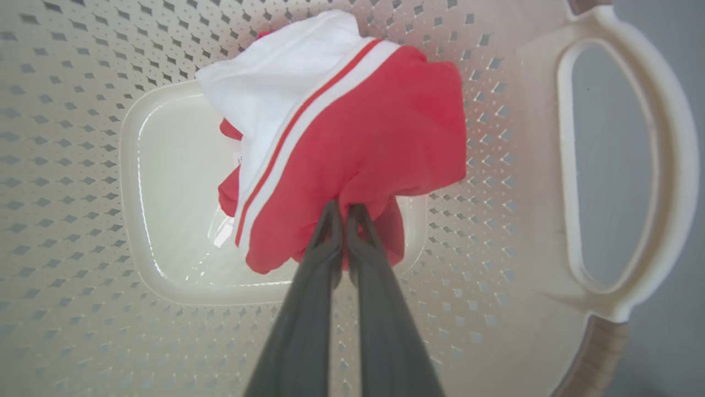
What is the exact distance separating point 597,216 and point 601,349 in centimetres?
24.0

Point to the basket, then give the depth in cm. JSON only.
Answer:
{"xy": [66, 221], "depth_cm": 17.2}

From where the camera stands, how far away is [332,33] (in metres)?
0.167

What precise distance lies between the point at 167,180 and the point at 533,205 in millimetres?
279

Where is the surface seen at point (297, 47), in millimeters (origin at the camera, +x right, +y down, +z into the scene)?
(-33, -90, 169)

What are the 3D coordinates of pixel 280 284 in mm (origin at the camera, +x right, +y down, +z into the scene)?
(-65, 85, 251)

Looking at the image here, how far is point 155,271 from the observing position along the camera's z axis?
23.5cm

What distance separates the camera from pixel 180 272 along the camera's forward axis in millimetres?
247

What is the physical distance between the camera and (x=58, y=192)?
0.547 ft

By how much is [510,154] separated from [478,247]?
0.067m

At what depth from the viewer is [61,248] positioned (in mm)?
167

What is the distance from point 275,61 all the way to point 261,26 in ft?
0.084

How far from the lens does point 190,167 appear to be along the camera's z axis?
0.800ft

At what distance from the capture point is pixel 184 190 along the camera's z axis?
24.6 centimetres

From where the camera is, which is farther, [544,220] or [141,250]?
[141,250]

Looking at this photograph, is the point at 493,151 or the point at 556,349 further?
the point at 493,151

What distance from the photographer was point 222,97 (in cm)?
16.3

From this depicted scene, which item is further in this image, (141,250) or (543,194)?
(141,250)
